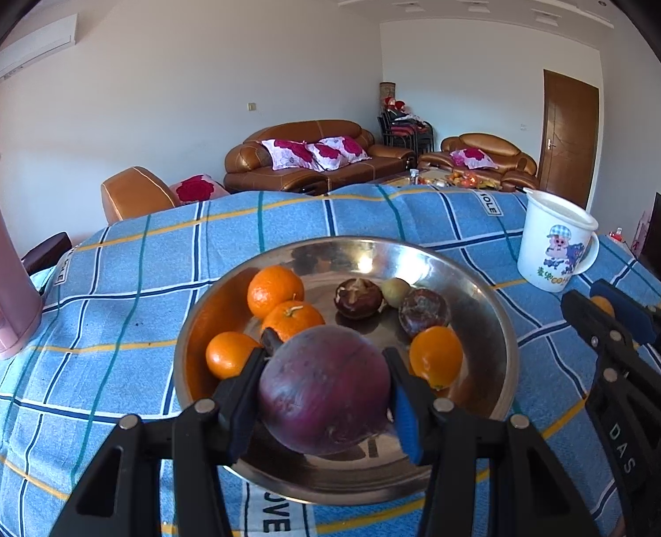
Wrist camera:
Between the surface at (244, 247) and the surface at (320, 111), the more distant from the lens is the surface at (320, 111).
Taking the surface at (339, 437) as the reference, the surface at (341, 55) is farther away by 281 cm.
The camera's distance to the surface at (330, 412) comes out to 7 cm.
